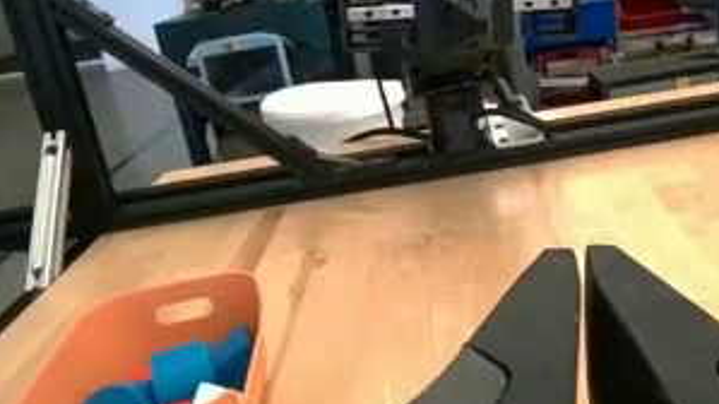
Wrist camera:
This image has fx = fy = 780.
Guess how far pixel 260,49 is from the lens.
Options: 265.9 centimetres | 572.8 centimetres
265.9 centimetres
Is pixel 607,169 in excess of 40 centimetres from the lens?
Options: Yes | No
Yes
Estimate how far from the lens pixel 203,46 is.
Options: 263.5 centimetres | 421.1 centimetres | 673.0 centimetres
263.5 centimetres
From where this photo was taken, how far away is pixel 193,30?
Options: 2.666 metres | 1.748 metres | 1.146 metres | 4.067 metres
2.666 metres
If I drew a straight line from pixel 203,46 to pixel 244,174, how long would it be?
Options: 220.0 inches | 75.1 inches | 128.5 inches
75.1 inches
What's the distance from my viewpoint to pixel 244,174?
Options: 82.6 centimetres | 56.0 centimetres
82.6 centimetres
